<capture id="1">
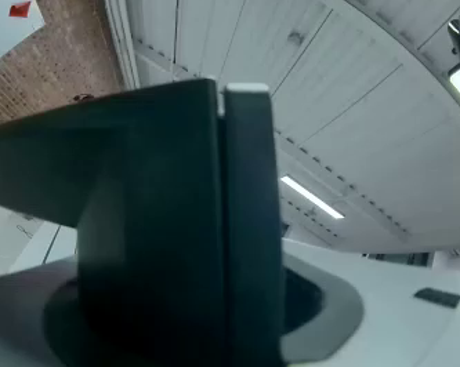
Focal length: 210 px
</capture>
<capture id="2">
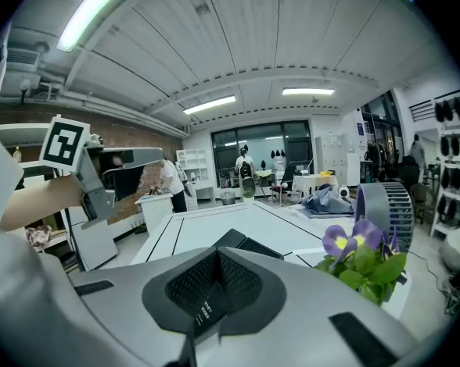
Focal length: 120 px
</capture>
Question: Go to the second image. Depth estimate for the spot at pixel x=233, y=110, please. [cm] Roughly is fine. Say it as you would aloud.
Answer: Three hundred fifty-five centimetres

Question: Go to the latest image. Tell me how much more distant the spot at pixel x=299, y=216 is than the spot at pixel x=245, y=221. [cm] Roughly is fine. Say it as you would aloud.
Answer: Twenty-six centimetres

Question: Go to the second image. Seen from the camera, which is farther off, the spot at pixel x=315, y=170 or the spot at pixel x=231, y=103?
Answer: The spot at pixel x=315, y=170

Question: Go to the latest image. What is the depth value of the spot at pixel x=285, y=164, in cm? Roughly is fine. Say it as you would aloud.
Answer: Four hundred one centimetres

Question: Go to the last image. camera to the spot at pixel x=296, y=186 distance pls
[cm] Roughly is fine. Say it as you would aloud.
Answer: Two hundred seventy-four centimetres

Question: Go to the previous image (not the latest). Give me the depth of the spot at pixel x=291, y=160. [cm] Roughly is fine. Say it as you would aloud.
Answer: Three hundred thirty-two centimetres

